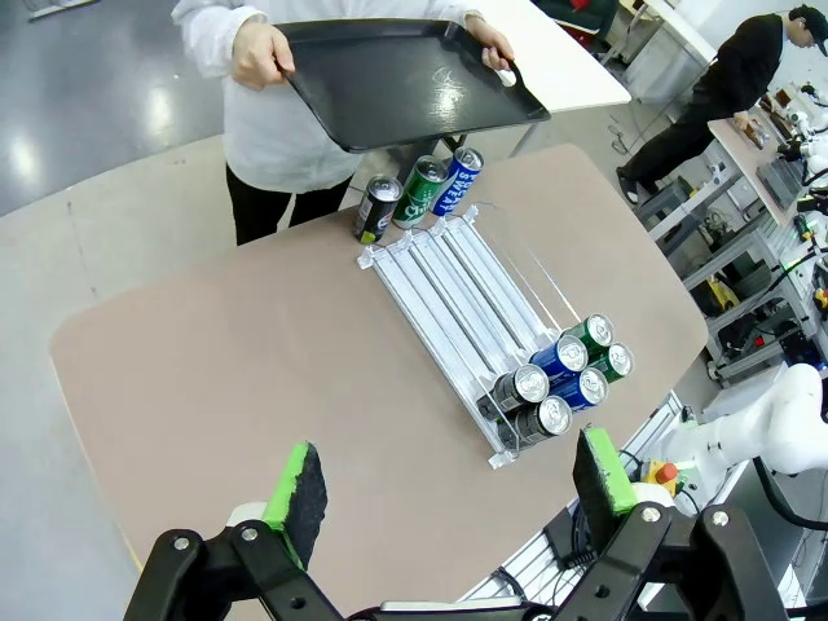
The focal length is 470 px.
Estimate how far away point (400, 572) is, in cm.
55.2
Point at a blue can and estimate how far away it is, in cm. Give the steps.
Position in the image: (562, 361)
Endpoints: (552, 345), (572, 377)
Size in pixels = √((572 − 552)² + (377 − 345)²) = 38 px
Physical size ≈ 5.2 cm
Depth = focal length × physical size ÷ size in pixels = 470 × 5.2 ÷ 38 = 64.3 cm
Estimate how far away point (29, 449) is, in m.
1.071
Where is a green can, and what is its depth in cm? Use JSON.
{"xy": [616, 362], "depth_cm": 63.1}
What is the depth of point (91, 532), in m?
1.060
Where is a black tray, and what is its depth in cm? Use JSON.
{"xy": [383, 83], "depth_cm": 60.5}
